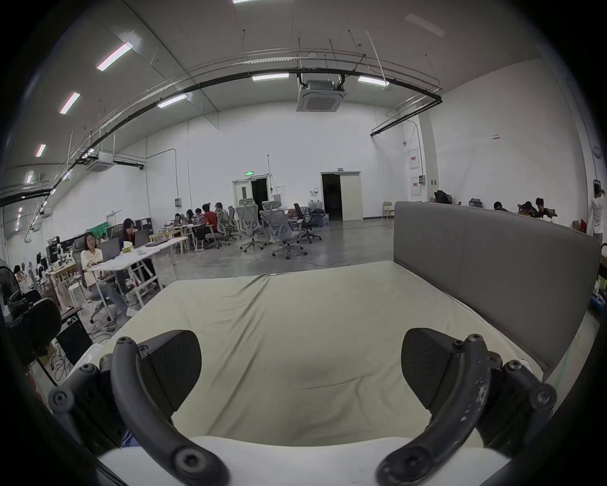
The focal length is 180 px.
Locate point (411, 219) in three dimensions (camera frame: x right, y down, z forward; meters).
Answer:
(0.788, -0.173, 1.151)

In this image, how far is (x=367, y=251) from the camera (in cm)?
340.8

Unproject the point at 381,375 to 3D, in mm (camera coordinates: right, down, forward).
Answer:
(267, 449, 468)

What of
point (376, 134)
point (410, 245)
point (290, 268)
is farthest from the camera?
point (376, 134)

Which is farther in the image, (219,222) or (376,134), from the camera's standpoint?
(376,134)

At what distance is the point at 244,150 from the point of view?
6125 millimetres

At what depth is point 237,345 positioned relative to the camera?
66.4 centimetres

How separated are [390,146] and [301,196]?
456.6cm

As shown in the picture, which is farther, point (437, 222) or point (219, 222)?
point (219, 222)

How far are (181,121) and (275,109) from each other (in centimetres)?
407.4

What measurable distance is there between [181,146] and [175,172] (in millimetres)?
1179

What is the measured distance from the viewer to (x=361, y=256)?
316.2cm

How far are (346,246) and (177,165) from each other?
24.123 feet

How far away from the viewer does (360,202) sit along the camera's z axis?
7.062m

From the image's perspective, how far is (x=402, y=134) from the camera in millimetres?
6321

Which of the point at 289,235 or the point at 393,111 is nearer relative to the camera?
the point at 289,235

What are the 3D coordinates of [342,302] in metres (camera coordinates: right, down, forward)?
(0.214, 0.329, 0.947)

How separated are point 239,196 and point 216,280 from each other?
5944 millimetres

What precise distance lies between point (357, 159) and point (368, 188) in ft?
4.166

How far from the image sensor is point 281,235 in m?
3.162

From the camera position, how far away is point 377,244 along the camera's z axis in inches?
148.75

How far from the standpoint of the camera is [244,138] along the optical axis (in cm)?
598.3

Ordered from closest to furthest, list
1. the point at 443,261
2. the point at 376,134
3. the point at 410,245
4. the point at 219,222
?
the point at 443,261
the point at 410,245
the point at 219,222
the point at 376,134
